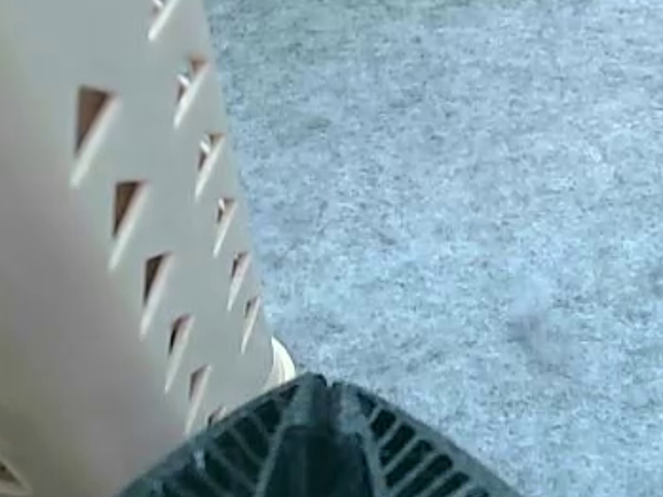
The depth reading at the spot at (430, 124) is 28 centimeters.
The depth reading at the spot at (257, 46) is 31 centimeters.
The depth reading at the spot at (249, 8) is 32 centimeters.
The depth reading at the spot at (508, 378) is 22 centimeters.
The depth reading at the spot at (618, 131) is 27 centimeters.
